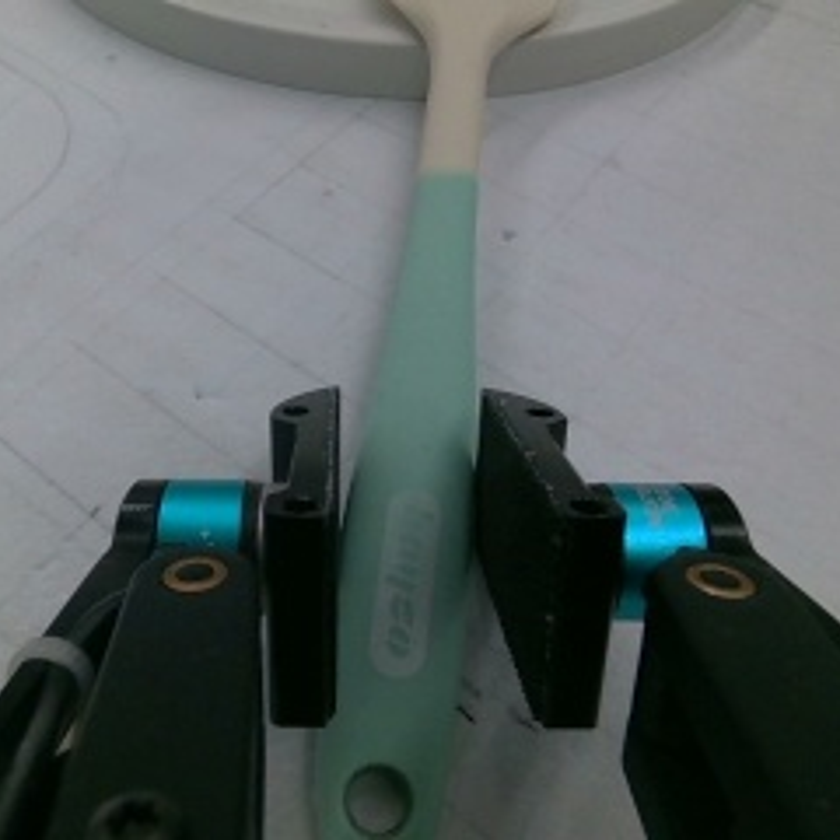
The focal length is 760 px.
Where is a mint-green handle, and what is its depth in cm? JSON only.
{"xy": [404, 537], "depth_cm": 9.0}
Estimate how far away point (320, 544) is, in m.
0.071
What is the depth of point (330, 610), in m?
0.074
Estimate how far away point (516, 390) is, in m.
0.125
